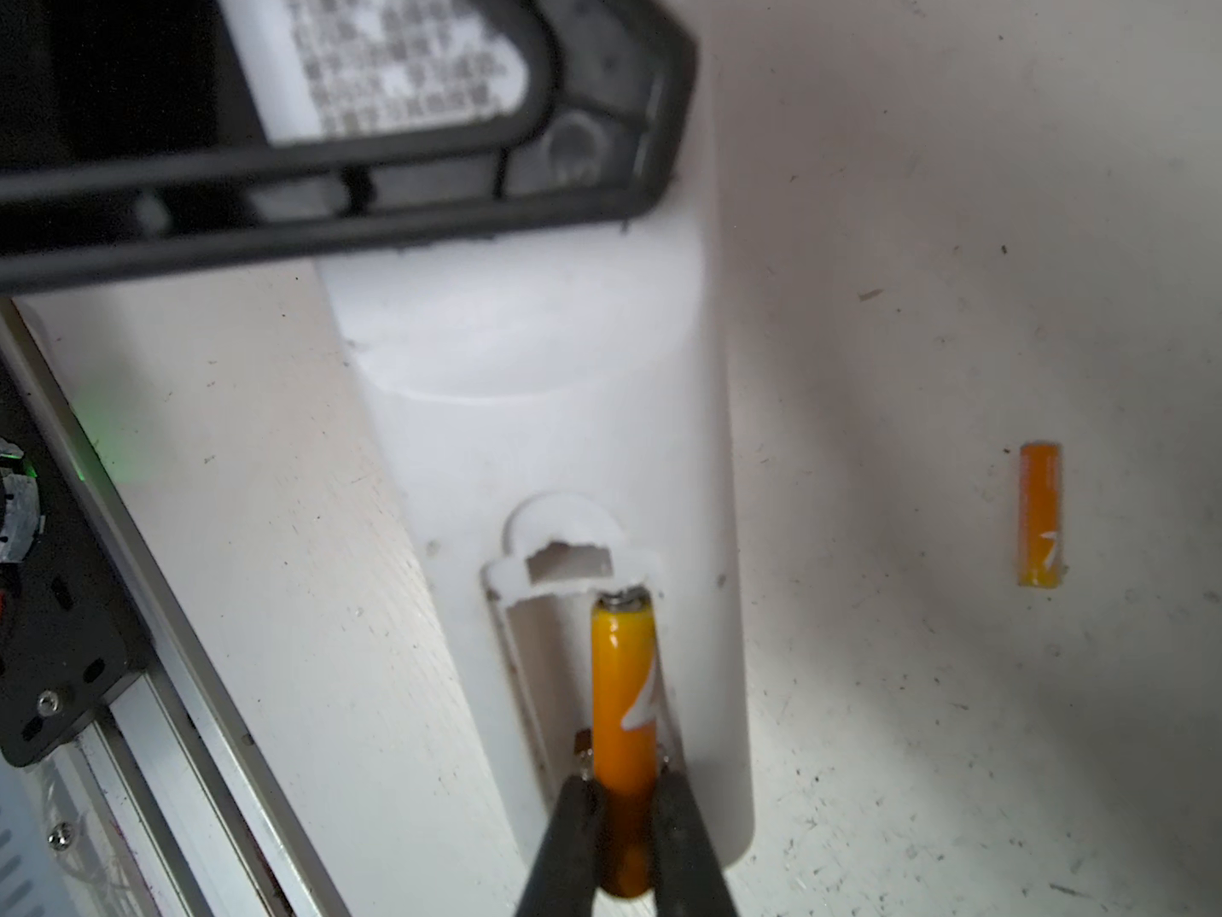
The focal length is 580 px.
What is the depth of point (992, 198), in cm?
20.4
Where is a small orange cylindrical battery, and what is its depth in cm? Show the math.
Position in the image: (1040, 569)
Endpoints: (1041, 442), (1041, 586)
Apparent span = 586 - 442 = 144 px
Physical span ≈ 4.3 cm
Distance from the camera = focal length · physical span / apparent span = 580 · 4.3 / 144 = 17.3 cm
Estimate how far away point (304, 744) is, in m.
0.225
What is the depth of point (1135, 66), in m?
0.201
